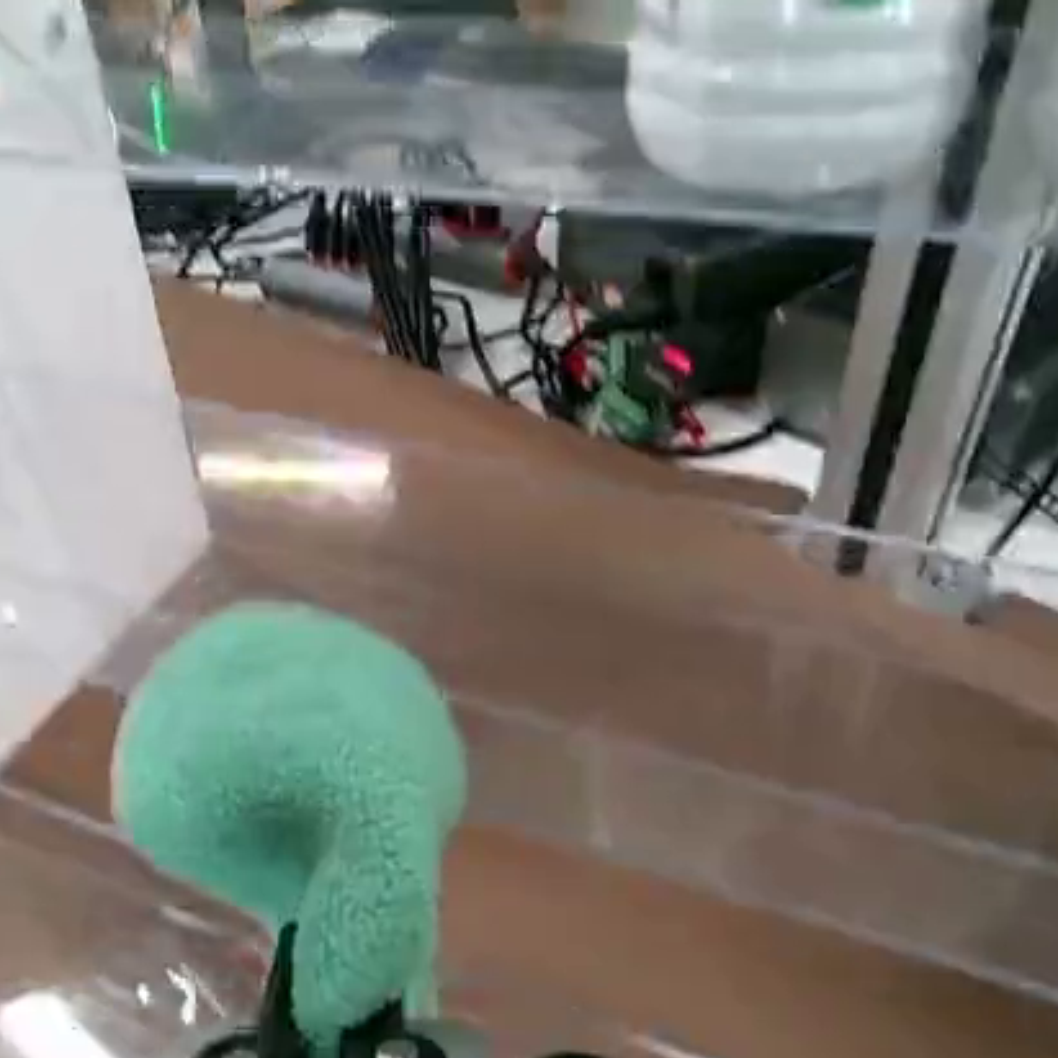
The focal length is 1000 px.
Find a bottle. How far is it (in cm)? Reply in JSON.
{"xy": [752, 96], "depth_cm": 17.6}
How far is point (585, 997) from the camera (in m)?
0.269
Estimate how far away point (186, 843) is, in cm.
14.5
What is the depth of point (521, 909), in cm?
29.1
